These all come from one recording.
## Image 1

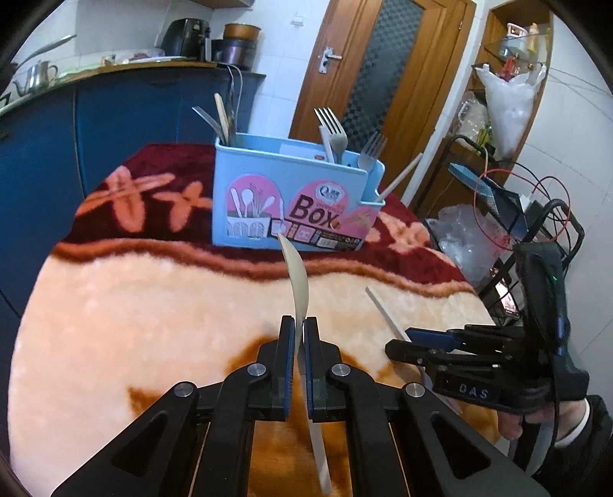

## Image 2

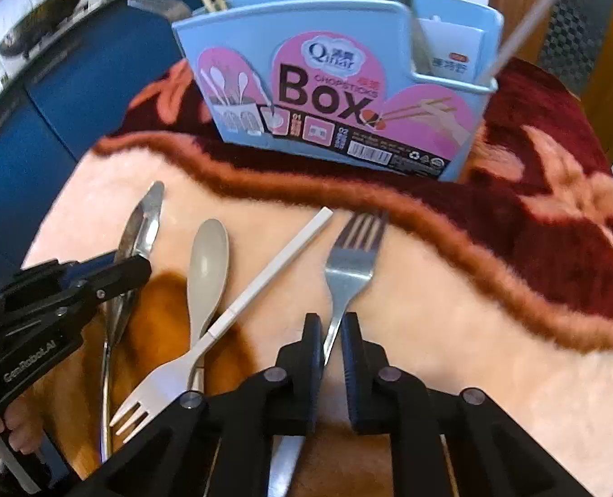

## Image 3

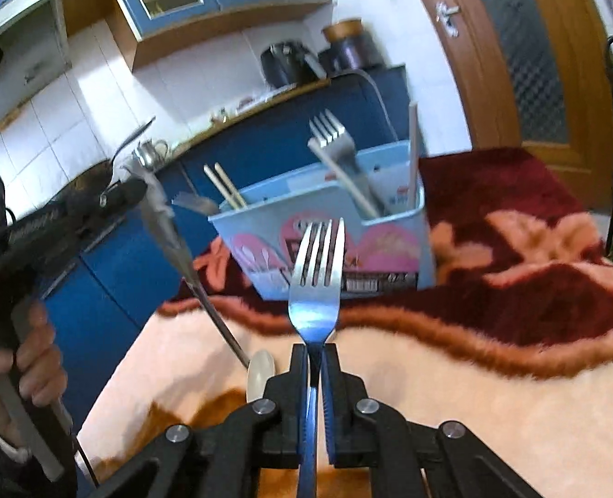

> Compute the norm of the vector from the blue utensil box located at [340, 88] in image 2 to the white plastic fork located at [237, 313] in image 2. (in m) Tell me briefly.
About 0.123 m, straight-line.
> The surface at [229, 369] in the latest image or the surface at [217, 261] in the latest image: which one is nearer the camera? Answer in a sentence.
I'd say the surface at [229, 369] in the latest image.
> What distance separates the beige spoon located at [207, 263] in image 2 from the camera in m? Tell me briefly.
Somewhere near 0.140 m.
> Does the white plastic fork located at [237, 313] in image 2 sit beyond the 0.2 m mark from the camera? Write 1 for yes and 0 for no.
0
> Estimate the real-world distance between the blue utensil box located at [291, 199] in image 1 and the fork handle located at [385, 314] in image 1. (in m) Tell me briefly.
About 0.146 m, straight-line.
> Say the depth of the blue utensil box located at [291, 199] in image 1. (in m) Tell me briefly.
Maybe 0.217 m.
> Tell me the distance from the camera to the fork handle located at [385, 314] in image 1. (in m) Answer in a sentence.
I'd estimate 0.224 m.
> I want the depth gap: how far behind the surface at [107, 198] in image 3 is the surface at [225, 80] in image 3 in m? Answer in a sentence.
Depth difference is 1.051 m.
